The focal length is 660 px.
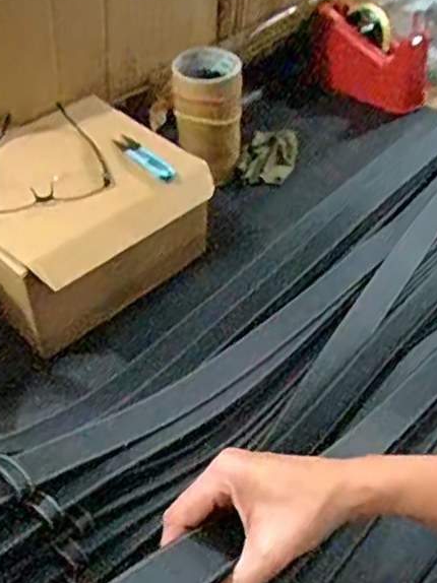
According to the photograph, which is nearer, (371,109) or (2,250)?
(2,250)

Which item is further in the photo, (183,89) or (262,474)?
(183,89)

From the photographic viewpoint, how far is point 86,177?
2.150ft

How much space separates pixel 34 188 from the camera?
2.091 ft

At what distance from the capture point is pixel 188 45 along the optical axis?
0.825 m

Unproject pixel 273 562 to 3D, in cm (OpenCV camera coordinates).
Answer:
(3.1, 15.2, 36.4)

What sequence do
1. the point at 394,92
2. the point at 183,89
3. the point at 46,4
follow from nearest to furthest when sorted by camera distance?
the point at 46,4
the point at 183,89
the point at 394,92

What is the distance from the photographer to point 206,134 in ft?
2.651

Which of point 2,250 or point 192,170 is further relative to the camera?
point 192,170

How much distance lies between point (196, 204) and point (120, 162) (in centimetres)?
9.0

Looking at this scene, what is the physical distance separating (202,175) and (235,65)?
0.645 feet

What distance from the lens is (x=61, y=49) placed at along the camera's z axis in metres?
0.704

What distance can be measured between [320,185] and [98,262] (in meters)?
0.651

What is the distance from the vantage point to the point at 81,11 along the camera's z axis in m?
0.707

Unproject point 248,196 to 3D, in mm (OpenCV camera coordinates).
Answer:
(39, -124, 873)

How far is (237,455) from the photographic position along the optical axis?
0.402 meters

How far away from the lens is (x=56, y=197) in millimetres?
638

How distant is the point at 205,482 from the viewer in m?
0.390

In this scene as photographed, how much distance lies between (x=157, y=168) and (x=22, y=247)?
0.527ft

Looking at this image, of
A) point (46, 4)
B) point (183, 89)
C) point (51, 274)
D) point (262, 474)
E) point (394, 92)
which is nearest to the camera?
point (262, 474)

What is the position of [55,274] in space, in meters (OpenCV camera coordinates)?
(-0.147, -0.015, 0.592)

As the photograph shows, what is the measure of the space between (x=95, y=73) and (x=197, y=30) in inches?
6.31

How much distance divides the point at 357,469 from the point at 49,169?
43.1 cm
